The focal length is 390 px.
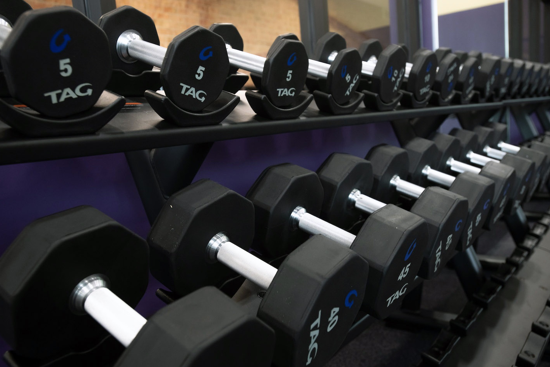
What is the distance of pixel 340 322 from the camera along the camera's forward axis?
0.54 metres

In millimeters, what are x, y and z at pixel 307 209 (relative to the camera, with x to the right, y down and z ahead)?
(67, 53, 799)

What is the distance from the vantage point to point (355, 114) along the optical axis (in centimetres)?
93

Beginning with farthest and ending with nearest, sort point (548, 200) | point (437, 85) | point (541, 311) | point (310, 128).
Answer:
point (548, 200), point (437, 85), point (541, 311), point (310, 128)

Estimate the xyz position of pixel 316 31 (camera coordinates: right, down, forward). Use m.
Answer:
(0.18, -0.65, 1.66)

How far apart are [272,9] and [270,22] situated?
0.45ft

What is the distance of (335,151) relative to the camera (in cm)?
124

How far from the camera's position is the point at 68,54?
41cm

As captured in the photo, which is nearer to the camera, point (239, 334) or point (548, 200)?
point (239, 334)

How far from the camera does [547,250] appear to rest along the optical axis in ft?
4.42

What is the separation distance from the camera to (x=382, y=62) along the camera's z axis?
98 centimetres

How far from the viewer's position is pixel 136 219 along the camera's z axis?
0.77 metres

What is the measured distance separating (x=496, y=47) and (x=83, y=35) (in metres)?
3.91

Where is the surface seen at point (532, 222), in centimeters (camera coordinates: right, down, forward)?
(152, 23, 231)

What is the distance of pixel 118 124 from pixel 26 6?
23cm

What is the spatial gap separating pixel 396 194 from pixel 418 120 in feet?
1.59

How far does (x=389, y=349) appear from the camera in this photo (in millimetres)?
1295

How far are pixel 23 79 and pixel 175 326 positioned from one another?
0.95 ft

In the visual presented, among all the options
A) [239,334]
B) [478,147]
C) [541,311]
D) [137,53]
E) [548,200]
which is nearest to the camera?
[239,334]

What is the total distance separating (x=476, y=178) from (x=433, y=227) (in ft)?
0.94

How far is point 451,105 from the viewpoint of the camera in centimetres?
139

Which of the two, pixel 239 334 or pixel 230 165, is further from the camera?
pixel 230 165
